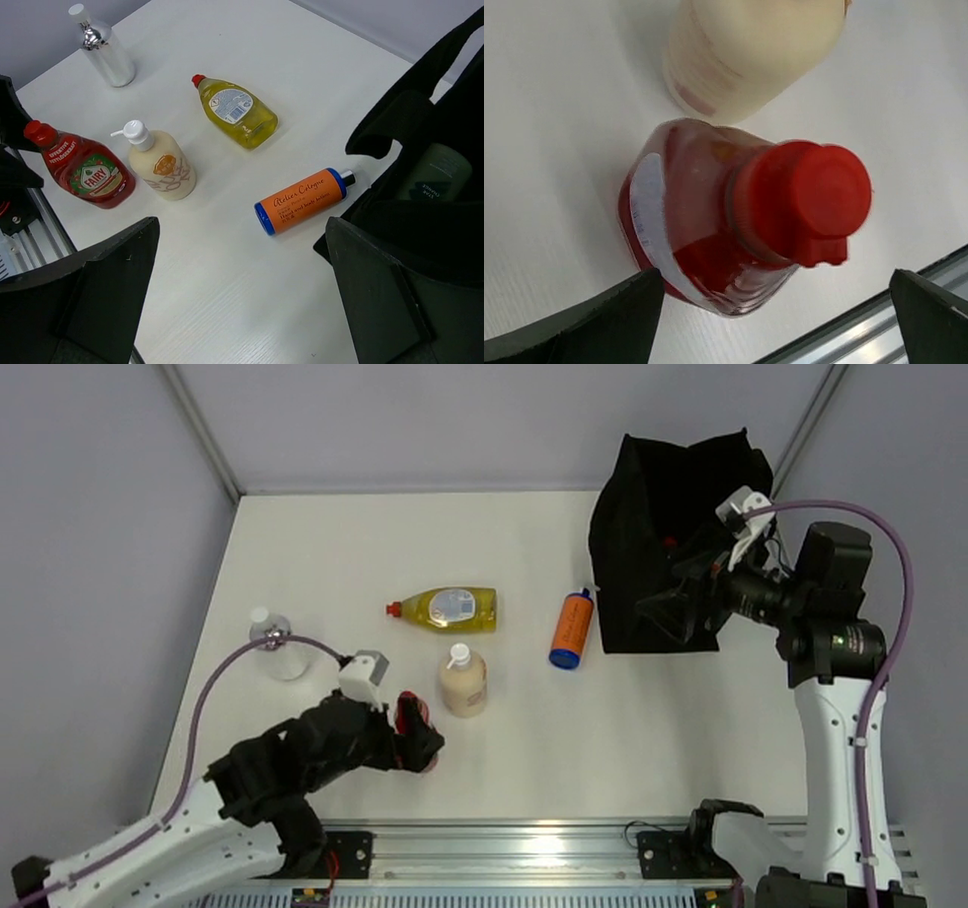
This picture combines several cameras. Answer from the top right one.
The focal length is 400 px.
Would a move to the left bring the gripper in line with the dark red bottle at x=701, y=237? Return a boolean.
True
